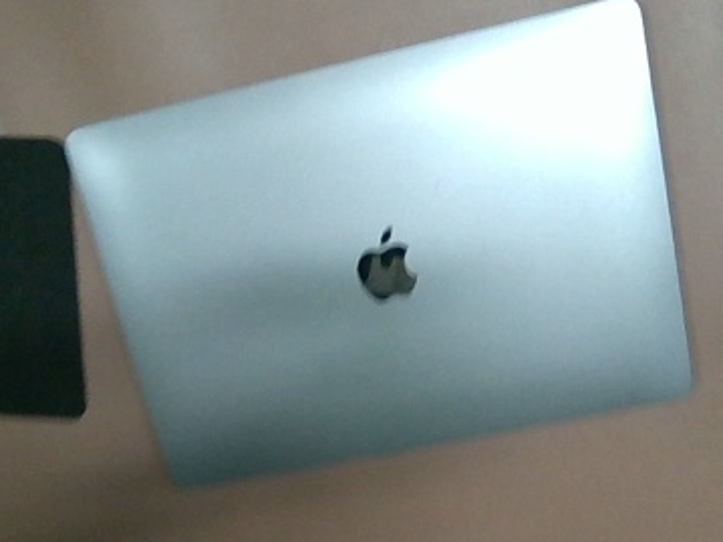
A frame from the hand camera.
> I'd like the distance from the camera to pixel (262, 256). Answer in cm.
Roughly 42.8 centimetres from the viewpoint.
> Depth reading at pixel (220, 250) (cm)?
Its depth is about 42.9 centimetres.
> Does the gap between the lens and pixel (15, 127) exceed 20 centimetres? (Y/N)
Y
> How far apart, point to point, are pixel (220, 250) and pixel (262, 256) (cm)?
They're about 2.3 centimetres apart.
> Estimate the camera's range to pixel (693, 136). Answer in cm.
Roughly 40.4 centimetres from the viewpoint.
> Give me the range from the camera to pixel (546, 77). Answer in cm.
It's about 40.3 centimetres away.
> Determine the distance from pixel (546, 77) to pixel (540, 319). Answer in cm.
Just about 12.5 centimetres.
